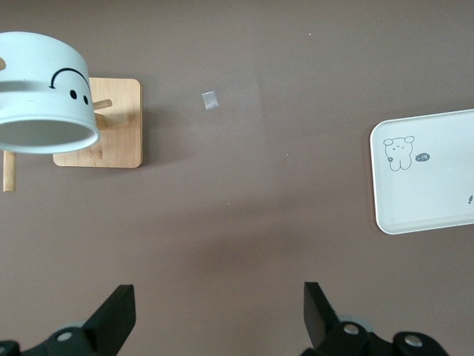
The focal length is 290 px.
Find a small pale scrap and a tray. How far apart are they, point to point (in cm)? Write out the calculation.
Small pale scrap: at (209, 98), depth ≈ 52.6 cm
Tray: at (422, 153), depth ≈ 54.3 cm
Offset across the image ≈ 41.5 cm
Depth offset = 54.3 - 52.6 = 1.7 cm
Total distance = √(offset across the image² + depth offset²) = √(41.5² + 1.7²) = 41.5 cm
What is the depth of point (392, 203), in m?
0.552
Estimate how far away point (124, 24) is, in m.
0.508
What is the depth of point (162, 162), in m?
0.537
